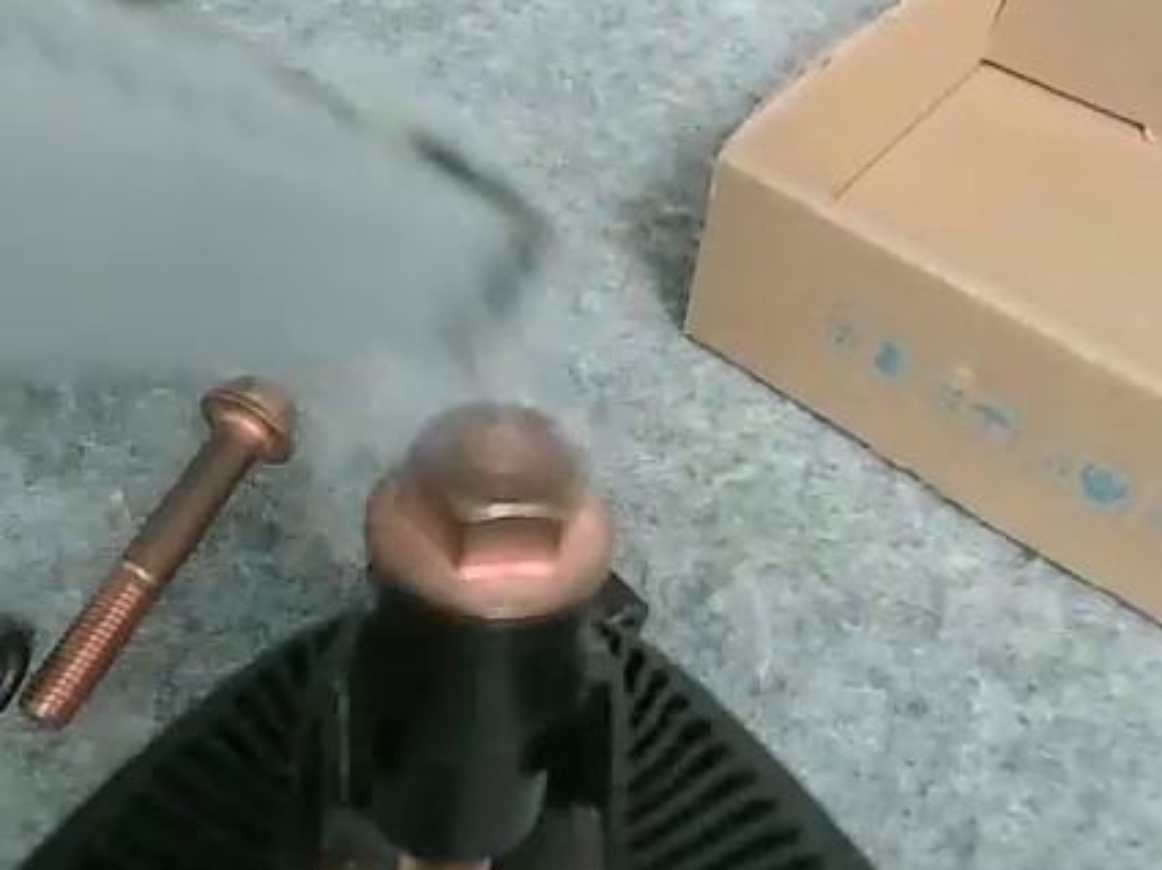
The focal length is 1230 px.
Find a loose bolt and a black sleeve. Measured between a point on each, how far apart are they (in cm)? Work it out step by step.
Loose bolt: pixel (159, 548), depth ~ 22.6 cm
Black sleeve: pixel (471, 709), depth ~ 10.4 cm
Difference across the image ~ 6.4 cm
Depth difference = 22.6 - 10.4 = 12.2 cm
Total distance = sqrt(difference across the image**2 + depth difference**2) = sqrt(6.4**2 + 12.2**2) = 13.8 cm
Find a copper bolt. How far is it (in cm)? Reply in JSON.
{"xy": [482, 512], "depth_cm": 9.8}
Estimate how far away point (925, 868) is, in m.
0.204
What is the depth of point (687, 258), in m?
0.297
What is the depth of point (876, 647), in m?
0.230
